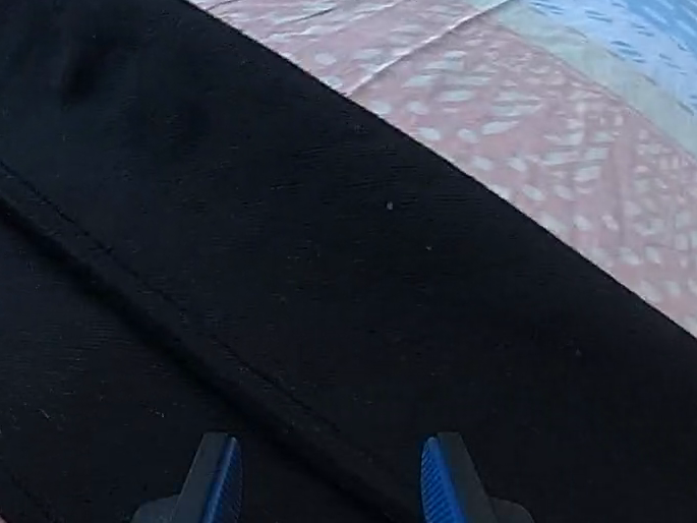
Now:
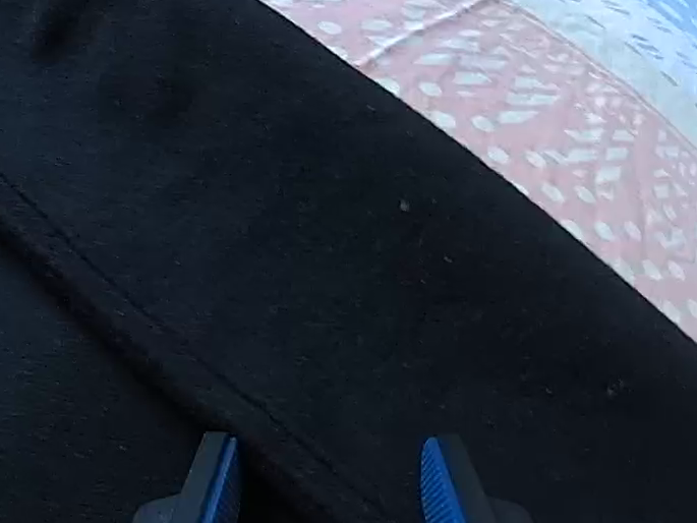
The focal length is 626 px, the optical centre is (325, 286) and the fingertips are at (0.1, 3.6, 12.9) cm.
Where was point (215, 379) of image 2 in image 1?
[235, 360]
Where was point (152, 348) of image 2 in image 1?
[182, 336]
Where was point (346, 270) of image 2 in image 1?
[341, 263]
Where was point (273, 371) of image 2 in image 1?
[284, 352]
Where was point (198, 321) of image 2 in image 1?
[220, 312]
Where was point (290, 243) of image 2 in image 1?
[293, 244]
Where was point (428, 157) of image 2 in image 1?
[411, 168]
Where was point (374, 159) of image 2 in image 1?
[362, 171]
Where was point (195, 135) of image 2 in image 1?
[209, 158]
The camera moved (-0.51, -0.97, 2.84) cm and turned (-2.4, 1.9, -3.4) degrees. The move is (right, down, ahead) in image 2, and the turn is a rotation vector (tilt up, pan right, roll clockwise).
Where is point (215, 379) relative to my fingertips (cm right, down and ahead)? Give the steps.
Same point in image 1: (235, 360)
Lens distortion: small
Corrected for the turn = (235, 360) rotated by (2.4, -1.9, 3.4) degrees = (211, 328)
Shift in y = 328 - 379 = -51 px
Pixels from centre = 328 - 286 = 42 px
Depth = (focal length * move down - pixels from centre * move ahead) / shift = (626 * (-0.97) - 42 * 2.84) / (-51) = (-607.22 - 119.28) / (-51) = -726.5 / (-51) = 14.2 cm
Right of the camera = (x - centre x) * depth / focal length = (215 - 325) * 14.2 / 626 = -2.5 cm
Down from the camera = (y - centre y) * depth / focal length = (379 - 286) * 14.2 / 626 = 2.1 cm
Offset = (right, down, depth) - fingertips = (-2.5, 2.1, 14.2) - (0.1, 3.6, 12.9) = (-2.6, -1.5, 1.3) cm
Between the fingers? no
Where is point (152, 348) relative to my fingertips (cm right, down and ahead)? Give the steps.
Same point in image 1: (182, 336)
Lens distortion: small
Corrected for the turn = (182, 336) rotated by (2.4, -1.9, 3.4) degrees = (158, 301)
Shift in y = 301 - 348 = -47 px
Pixels from centre = 301 - 286 = 15 px
Depth = (focal length * move down - pixels from centre * move ahead) / shift = (626 * (-0.97) - 15 * 2.84) / (-47) = (-607.22 - 42.6) / (-47) = -649.82 / (-47) = 13.8 cm
Right of the camera = (x - centre x) * depth / focal length = (152 - 325) * 13.8 / 626 = -3.8 cm
Down from the camera = (y - centre y) * depth / focal length = (348 - 286) * 13.8 / 626 = 1.4 cm
Offset = (right, down, depth) - fingertips = (-3.8, 1.4, 13.8) - (0.1, 3.6, 12.9) = (-3.9, -2.2, 0.9) cm
Between the fingers? no
